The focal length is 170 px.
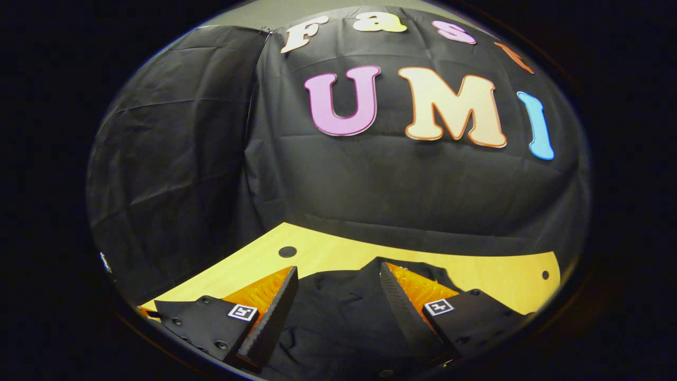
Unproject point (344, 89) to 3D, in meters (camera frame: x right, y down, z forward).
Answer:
(0.036, -0.488, 0.504)

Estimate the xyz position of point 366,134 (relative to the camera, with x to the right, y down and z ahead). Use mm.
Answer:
(106, -276, 535)

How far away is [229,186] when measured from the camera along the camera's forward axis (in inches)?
30.66

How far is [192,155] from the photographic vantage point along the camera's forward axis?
0.553 meters

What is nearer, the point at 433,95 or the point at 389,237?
the point at 433,95

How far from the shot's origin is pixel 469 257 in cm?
31.7

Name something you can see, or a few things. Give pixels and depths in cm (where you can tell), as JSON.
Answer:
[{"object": "table", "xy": [476, 264], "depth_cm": 28.6}, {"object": "garment", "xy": [338, 318]}]

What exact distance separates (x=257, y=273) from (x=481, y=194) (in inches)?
27.03

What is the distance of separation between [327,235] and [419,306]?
42.6 centimetres

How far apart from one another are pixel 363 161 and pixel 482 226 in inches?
20.25

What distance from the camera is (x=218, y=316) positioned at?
2.12 inches

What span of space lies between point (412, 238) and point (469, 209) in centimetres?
24.1

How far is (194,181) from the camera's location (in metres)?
0.595

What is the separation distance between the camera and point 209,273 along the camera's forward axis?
303 millimetres

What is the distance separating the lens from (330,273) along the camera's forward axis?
325mm

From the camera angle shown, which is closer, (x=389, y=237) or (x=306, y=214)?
(x=389, y=237)

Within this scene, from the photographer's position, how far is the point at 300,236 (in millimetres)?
491

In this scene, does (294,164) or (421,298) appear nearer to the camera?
(421,298)
